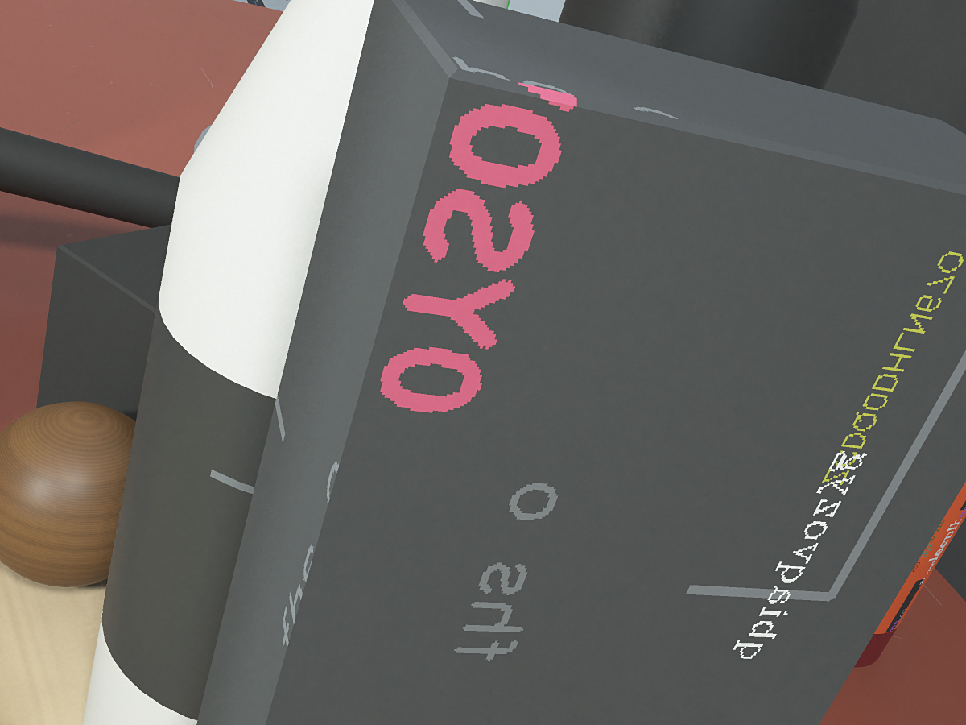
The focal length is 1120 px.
**Question:** Check the photo: how much farther is the surface at (257, 395) than the surface at (651, 520)? A rough figure will do.
**Answer:** 46mm

**Question:** Need the closer of the ball at (63, 491) and the surface at (794, 668) to the camera.
**Answer:** The surface at (794, 668)

**Question:** Between the surface at (695, 181) and the surface at (651, 520), what's the distance? A rough figure will do.
**Answer:** 45mm

**Question:** If I'm looking through this camera, how far away is the surface at (695, 181)? A rough figure will do.
**Answer:** 113mm

**Question:** If I'm looking through this camera, how far away is the surface at (753, 223)? A rough figure will do.
**Answer:** 117mm

**Question:** Is the separation between the surface at (392, 679) and the camera under 70mm?
**Answer:** No

**Question:** Compute the depth of the surface at (559, 502) in camera coordinates. A rough figure will do.
**Answer:** 131mm

**Question:** Between the surface at (753, 223) and the ball at (63, 491), how far is it? A rough figure will do.
**Answer:** 201mm

